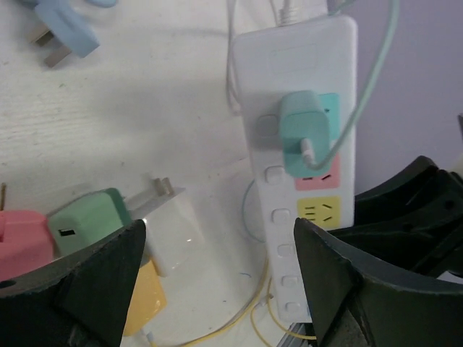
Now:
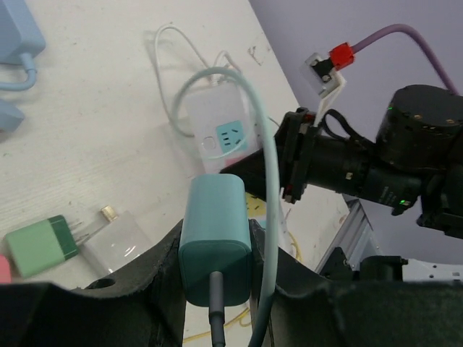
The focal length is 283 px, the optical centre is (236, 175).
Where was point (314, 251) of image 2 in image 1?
hidden
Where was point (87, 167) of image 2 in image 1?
[146, 123]
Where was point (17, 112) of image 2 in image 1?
[92, 34]
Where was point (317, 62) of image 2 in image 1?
moved
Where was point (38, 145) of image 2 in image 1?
[100, 83]
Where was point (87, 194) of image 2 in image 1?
[141, 157]
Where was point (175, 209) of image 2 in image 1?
[222, 192]
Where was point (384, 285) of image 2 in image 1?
on the gripper
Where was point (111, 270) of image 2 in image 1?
[160, 257]
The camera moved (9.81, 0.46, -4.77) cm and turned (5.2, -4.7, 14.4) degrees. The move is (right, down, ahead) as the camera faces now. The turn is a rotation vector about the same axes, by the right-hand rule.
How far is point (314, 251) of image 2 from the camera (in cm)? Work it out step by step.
Same point in image 1: hidden, so can't triangulate
Depth ≈ 55.6 cm
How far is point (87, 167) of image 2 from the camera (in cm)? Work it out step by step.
Same point in image 1: (146, 123)
Lens distortion: small
Corrected for the turn = (146, 123) rotated by (-5.2, 4.7, -14.4) degrees = (165, 170)
Shift in x = 165 - 87 = 78 px
Pixels from centre = 165 - 236 = -71 px
Depth = (focal length · move right - pixels from centre · move ahead) / shift = (283 · 9.81 - (-71) · (-4.77)) / 78 = (2776.23 - 338.67) / 78 = 2437.56 / 78 = 31.3 cm
